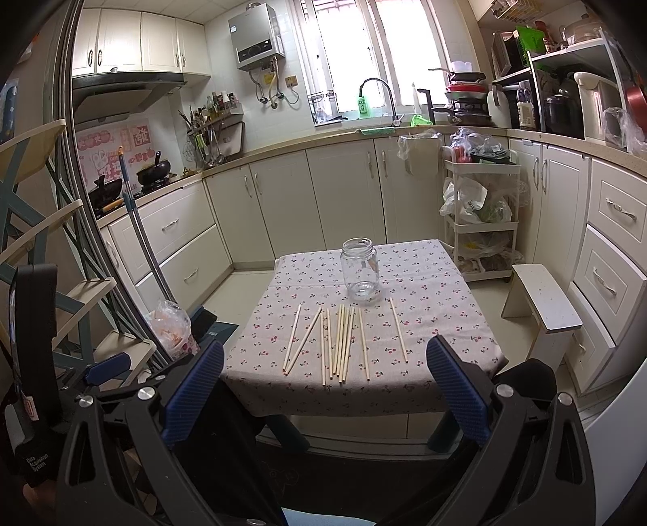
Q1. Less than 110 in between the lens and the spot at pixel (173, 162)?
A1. Yes.

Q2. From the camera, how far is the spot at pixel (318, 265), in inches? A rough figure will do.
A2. Its depth is about 29 in.

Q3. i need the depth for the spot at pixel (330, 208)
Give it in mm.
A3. Approximately 1399 mm.

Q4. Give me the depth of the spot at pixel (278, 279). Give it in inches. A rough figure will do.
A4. I'd estimate 28 in.

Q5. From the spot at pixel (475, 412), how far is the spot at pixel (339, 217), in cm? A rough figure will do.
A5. I get 140 cm.

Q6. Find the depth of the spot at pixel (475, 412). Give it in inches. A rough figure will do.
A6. Around 3 in.

